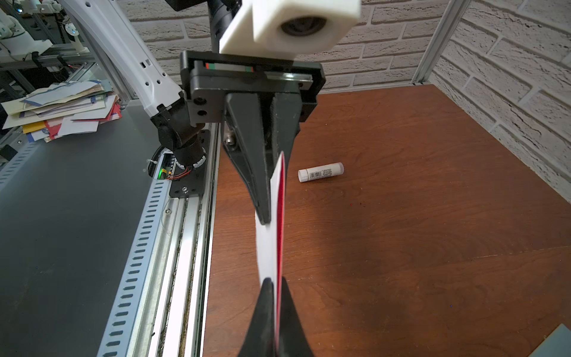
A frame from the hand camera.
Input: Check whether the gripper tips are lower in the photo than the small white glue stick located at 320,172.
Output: Yes.
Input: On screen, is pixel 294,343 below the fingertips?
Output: Yes.
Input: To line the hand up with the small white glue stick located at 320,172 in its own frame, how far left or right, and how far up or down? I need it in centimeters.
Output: Right by 10.5 centimeters; down by 10.2 centimeters.
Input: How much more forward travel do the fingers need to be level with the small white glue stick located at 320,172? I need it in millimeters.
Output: 322 millimeters.
